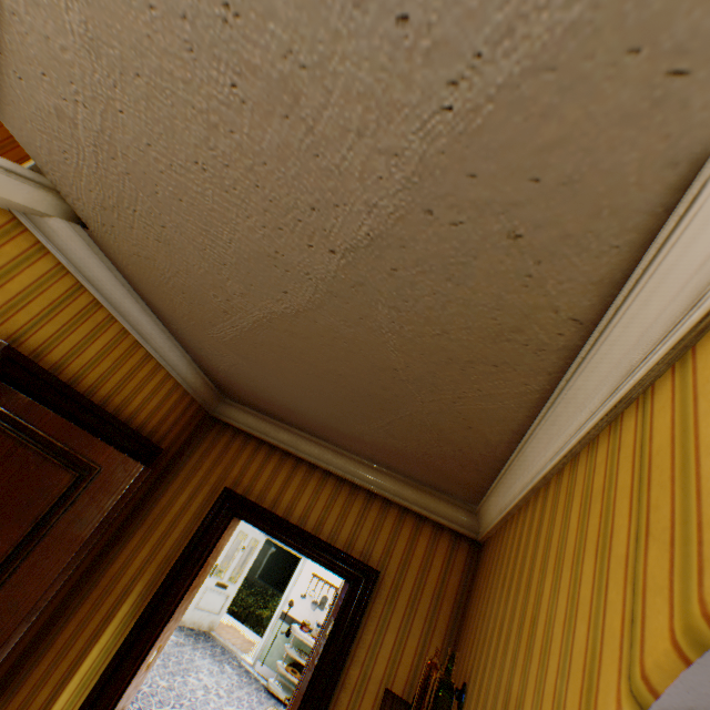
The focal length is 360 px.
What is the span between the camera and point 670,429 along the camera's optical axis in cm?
76

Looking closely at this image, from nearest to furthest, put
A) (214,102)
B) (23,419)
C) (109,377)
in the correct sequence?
(214,102), (23,419), (109,377)

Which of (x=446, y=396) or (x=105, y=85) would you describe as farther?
(x=446, y=396)

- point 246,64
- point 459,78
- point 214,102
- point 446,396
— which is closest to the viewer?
point 459,78

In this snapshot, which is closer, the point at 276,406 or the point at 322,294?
the point at 322,294

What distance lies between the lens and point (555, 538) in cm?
125

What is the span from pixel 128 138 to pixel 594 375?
1.93m

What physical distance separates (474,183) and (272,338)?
1587 mm

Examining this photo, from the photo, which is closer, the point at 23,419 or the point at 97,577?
the point at 23,419

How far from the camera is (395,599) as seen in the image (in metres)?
2.86

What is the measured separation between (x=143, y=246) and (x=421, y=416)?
6.26 ft

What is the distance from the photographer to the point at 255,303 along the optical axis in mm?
1980

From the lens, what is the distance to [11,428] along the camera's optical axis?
2.04m

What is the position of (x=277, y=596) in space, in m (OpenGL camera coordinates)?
(-4.41, -13.80, -20.30)

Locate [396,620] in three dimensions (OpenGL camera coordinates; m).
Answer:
(0.33, -2.08, -2.78)

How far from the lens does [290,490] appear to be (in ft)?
11.4

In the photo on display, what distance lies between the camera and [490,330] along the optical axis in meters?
1.33

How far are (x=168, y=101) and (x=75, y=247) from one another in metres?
1.62

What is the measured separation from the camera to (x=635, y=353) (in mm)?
949

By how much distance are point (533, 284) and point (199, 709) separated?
6951 mm

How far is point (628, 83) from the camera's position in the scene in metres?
0.67

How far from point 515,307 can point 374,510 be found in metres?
2.64

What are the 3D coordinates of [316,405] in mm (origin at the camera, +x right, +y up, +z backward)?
(-305, -402, -2826)
